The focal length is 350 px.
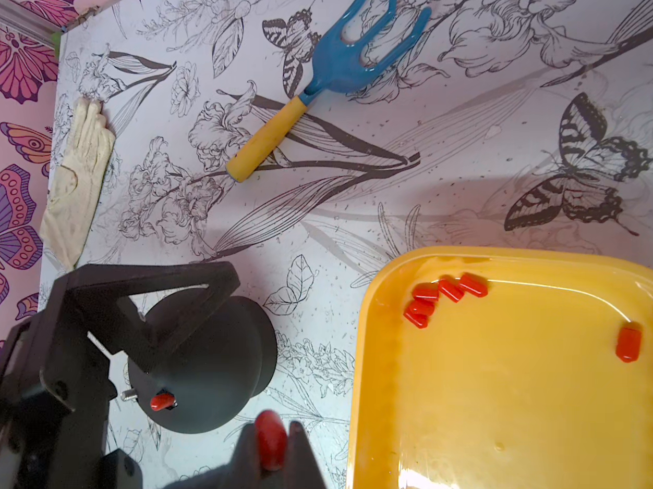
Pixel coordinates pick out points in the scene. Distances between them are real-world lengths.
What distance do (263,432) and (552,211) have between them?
25.0cm

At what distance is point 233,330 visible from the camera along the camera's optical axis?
290mm

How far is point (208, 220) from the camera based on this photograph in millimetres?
397

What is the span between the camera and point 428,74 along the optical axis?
0.997 ft

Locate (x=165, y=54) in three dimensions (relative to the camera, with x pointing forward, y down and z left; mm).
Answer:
(450, -241, 220)

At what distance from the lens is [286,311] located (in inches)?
13.62

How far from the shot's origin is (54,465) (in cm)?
11.1

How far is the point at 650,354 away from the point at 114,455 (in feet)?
0.943

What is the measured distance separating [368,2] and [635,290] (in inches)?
11.18

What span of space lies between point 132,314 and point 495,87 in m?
0.288

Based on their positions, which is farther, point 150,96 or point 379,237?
point 150,96

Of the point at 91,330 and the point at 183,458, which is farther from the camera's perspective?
the point at 183,458

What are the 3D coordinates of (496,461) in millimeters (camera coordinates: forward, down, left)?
(265, 139, -113)

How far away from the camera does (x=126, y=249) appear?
0.461 metres

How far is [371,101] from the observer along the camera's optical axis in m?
0.323

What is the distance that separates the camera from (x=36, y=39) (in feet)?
1.952

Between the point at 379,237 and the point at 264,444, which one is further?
the point at 379,237
